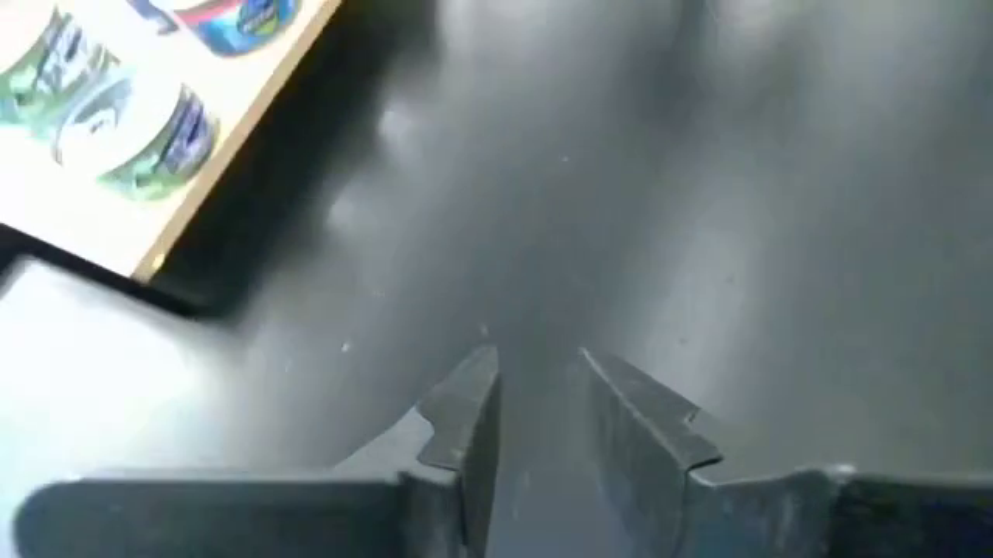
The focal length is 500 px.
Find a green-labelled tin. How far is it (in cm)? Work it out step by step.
Location: (135, 132)
Opposite edges: (76, 105), (202, 162)
Size in the image = sqrt((202 - 76)^2 + (162 - 105)^2) = 138 px
Real size ≈ 8.0 cm
Depth = focal length * real size / size in the image = 500 * 8.0 / 138 = 29.0 cm
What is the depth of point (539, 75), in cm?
32.0
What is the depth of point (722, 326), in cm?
22.8
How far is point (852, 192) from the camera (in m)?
0.238
